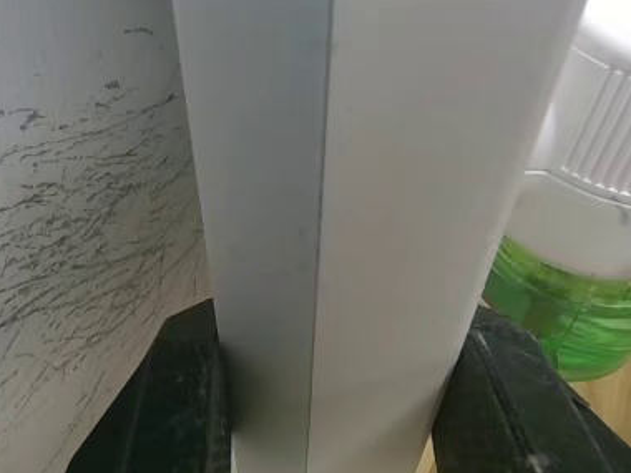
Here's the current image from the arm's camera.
[request] When you look at this photo, can you tell me which of the two, the spot at [32, 274] or the spot at [405, 397], is positioned farther away from the camera that took it?
[A] the spot at [32, 274]
[B] the spot at [405, 397]
[reply] [A] the spot at [32, 274]
[request] How far does the spot at [215, 274] lie from the point of view of this shot?
[A] 13.0 cm
[B] 6.7 cm
[reply] [B] 6.7 cm
[request] What's the camera depth reading for the spot at [299, 160]?
[A] 5.7 cm
[B] 3.7 cm
[C] 2.3 cm
[D] 1.5 cm
[reply] [A] 5.7 cm
[request] From the camera, how far is the spot at [316, 304]?
[A] 9.5 cm
[B] 6.7 cm
[reply] [B] 6.7 cm
[request] The spot at [560, 203] closer than the spot at [216, 282]?
[A] Yes
[B] No
[reply] [B] No
